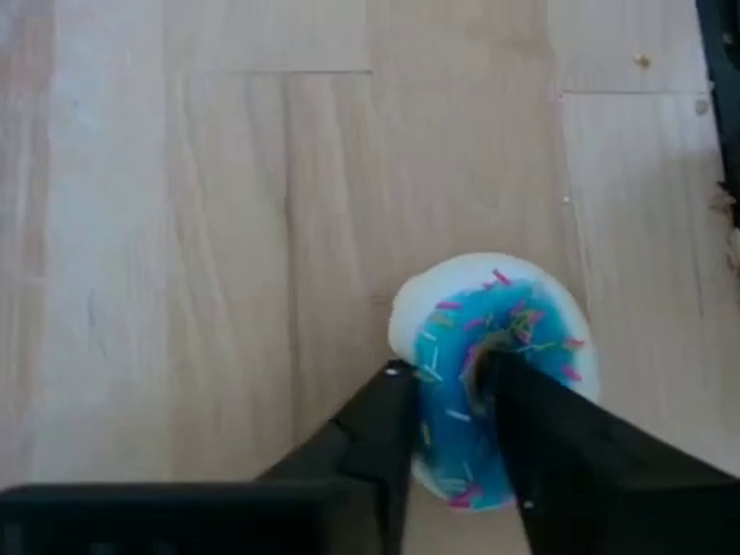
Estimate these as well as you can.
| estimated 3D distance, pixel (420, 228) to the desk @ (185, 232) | 4.8cm |
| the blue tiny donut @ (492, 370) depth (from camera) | 9.8cm |
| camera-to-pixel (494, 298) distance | 9.0cm |
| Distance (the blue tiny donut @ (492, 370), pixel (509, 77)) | 6.7cm |
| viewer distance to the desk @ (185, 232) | 10.2cm |
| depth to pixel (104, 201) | 10.0cm |
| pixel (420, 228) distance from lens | 11.0cm |
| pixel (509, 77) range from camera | 11.4cm |
